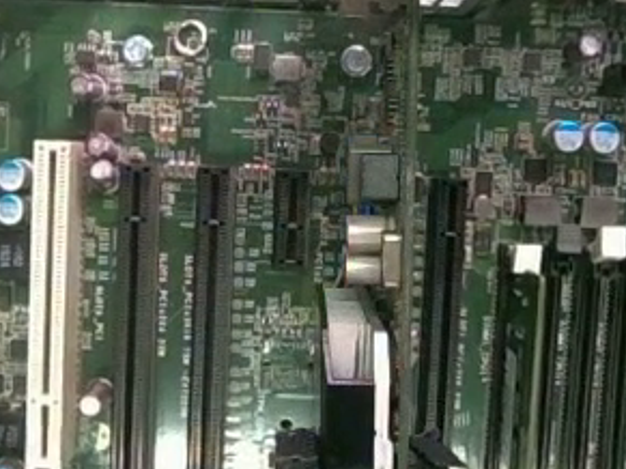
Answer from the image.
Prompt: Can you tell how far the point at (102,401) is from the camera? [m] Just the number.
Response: 0.231

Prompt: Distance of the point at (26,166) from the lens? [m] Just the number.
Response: 0.224

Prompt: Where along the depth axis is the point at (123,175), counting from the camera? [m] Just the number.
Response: 0.224

